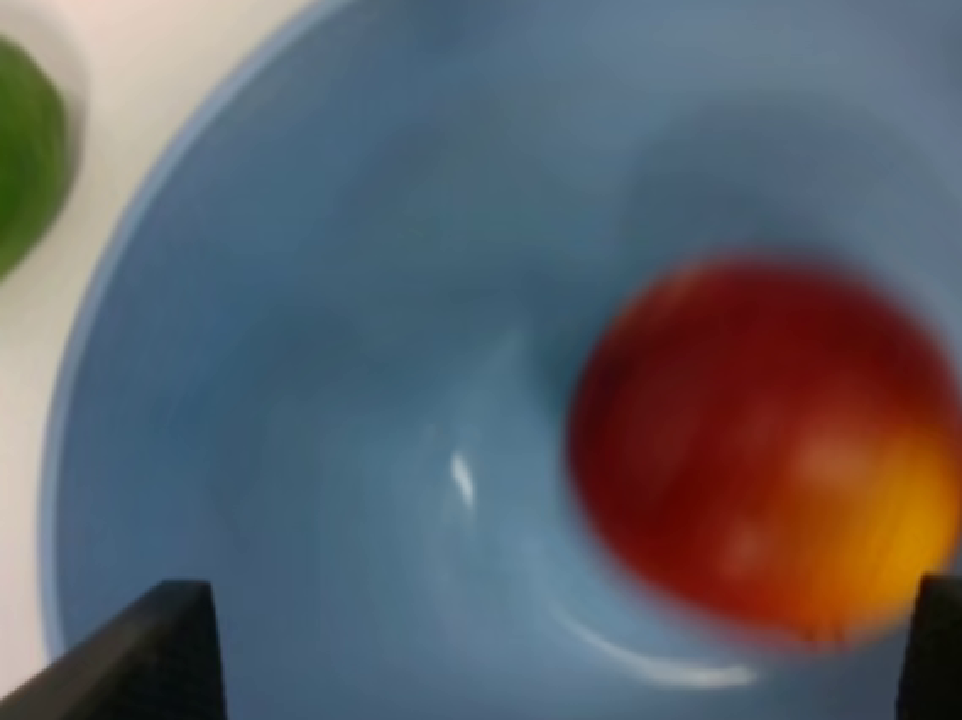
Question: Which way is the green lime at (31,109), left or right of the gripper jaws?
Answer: Left.

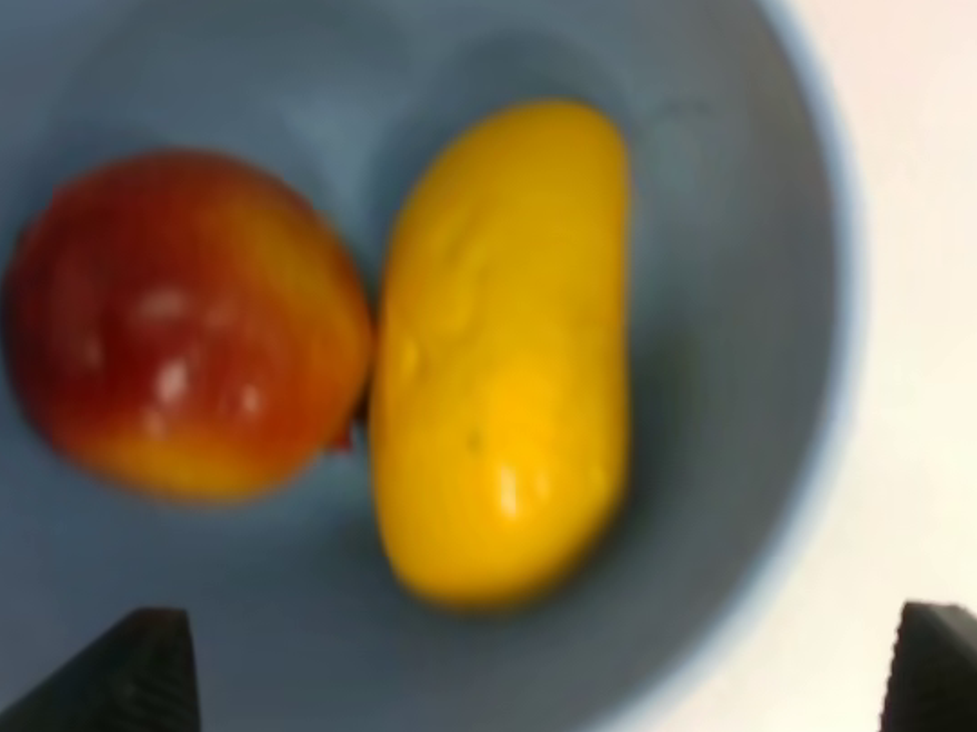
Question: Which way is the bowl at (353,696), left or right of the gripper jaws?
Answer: Left.

